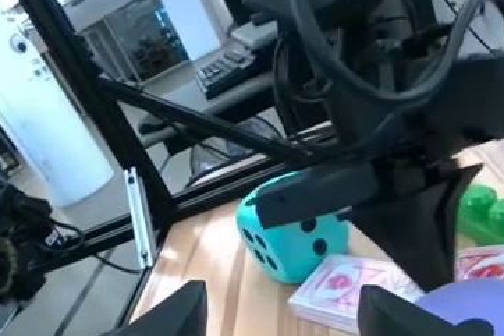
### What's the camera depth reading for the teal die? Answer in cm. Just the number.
40.9

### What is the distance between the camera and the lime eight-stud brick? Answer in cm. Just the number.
33.6

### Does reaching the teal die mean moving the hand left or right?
right

